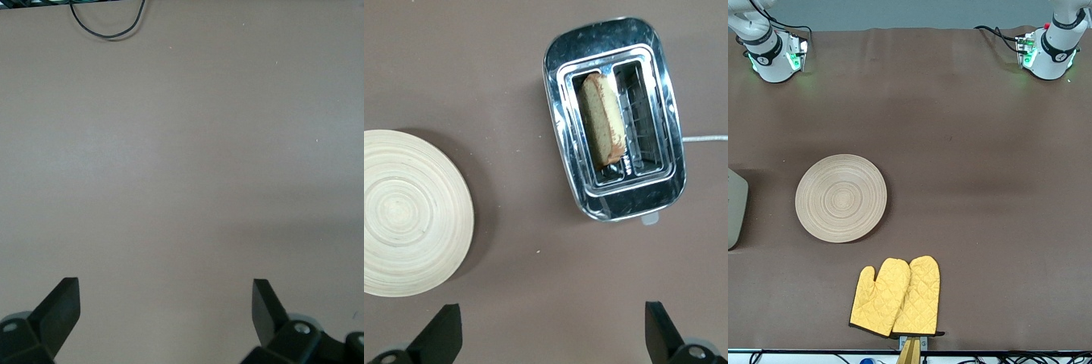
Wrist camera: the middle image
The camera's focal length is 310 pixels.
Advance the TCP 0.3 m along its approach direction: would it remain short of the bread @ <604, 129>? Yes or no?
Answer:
No
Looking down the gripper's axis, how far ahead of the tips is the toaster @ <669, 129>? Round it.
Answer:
About 24 cm
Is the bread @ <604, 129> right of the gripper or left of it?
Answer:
Right
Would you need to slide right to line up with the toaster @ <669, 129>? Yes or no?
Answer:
Yes
